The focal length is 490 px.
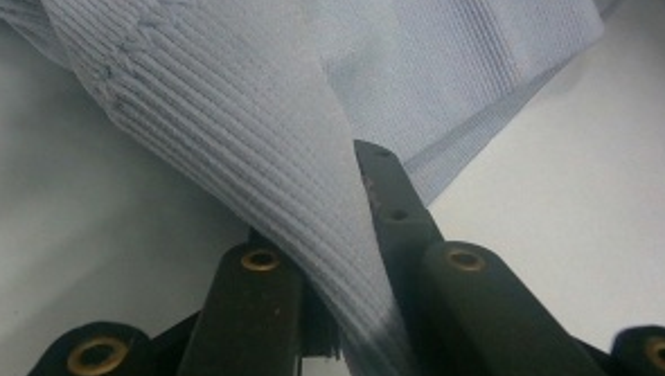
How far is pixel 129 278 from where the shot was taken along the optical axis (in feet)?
0.351

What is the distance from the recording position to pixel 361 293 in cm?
7.7

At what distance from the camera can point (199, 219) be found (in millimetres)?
114

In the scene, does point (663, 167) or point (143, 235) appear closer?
point (143, 235)

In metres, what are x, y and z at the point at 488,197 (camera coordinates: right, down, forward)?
(0.046, 0.002, 0.150)

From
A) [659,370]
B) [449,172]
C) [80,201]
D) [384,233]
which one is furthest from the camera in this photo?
[449,172]

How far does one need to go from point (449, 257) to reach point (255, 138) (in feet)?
0.116

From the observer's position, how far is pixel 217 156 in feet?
0.255

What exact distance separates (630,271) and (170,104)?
0.150 meters

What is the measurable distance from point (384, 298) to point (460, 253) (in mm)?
14

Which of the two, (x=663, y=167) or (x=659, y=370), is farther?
(x=663, y=167)

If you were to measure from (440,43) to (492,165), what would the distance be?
0.133ft

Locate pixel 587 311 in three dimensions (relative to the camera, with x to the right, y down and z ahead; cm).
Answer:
(7.3, 3.6, 15.0)

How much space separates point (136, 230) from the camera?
0.111m

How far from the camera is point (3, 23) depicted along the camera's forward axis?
10.2 centimetres

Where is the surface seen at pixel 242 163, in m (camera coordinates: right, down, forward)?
(-0.015, -0.004, 0.077)

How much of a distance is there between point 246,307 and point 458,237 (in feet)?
0.292

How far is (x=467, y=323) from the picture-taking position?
0.064 m

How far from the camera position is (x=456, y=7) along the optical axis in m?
0.157

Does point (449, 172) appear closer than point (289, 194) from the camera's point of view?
No

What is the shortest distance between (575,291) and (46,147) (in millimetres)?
150

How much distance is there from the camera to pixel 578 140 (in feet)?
0.566

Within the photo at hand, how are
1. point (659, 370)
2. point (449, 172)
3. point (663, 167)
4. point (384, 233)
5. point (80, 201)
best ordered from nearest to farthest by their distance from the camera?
point (659, 370) < point (384, 233) < point (80, 201) < point (449, 172) < point (663, 167)
